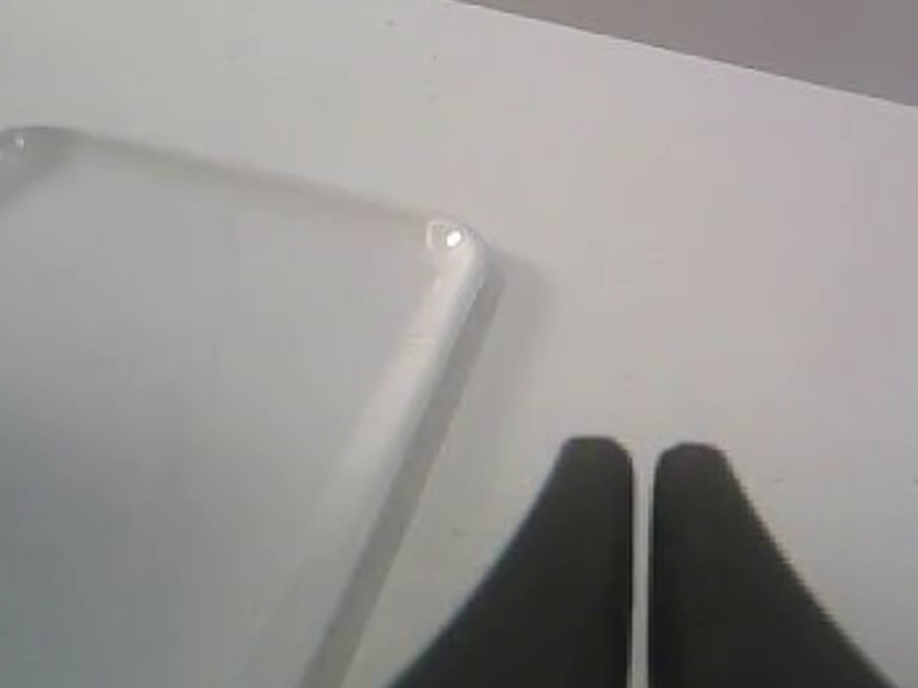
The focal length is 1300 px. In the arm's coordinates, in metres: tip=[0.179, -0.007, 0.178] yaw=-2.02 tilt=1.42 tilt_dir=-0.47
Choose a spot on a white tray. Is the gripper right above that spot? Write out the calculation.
White tray: pixel (96, 435)
Going straight down, the gripper lands: below the picture
Error right in the picture ≈ -0.130 m
Error up in the picture ≈ 0.215 m
Picture right, in the arm's axes = (cos(yaw), sin(yaw)) = (cos(-2.02), sin(-2.02)) = (-0.434, -0.901)
Picture up, in the arm's axes = (-sin(yaw), cos(yaw)) = (0.901, -0.434)
Move = error right * picture right + error up * picture up = -0.130 * (-0.434, -0.901) + 0.215 * (0.901, -0.434) = (0.250, 0.024) m
Goal = tip + move = (0.179, -0.007) + (0.250, 0.024) = (0.429, 0.017) m
Length of the move = sqrt(0.250^2 + 0.024^2) = 0.251 m
Lined up (within 0.02 m)? 0.251 >= 0.02, so no
